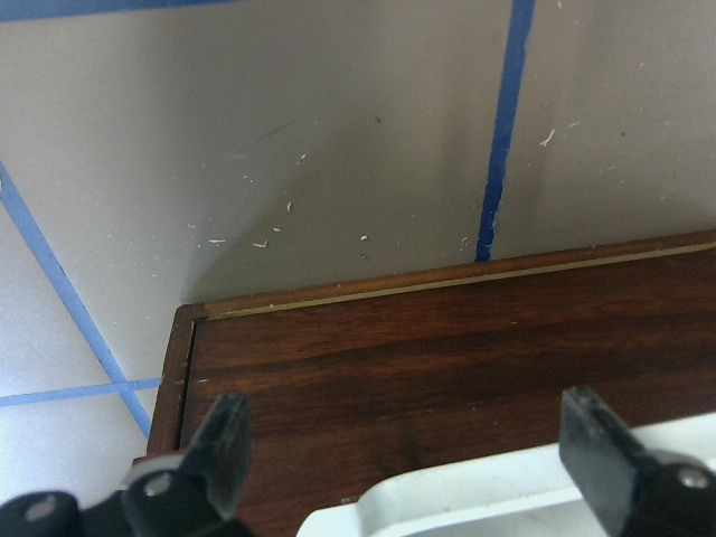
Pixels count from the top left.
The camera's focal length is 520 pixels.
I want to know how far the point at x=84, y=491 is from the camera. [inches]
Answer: 17.1 in
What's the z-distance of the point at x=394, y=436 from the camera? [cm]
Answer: 23.7 cm
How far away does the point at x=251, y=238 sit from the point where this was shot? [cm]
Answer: 28.3 cm
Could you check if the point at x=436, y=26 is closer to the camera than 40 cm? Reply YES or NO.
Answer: YES
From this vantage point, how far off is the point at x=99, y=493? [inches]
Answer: 17.3 in
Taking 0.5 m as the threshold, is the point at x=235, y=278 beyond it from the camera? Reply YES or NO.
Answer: NO
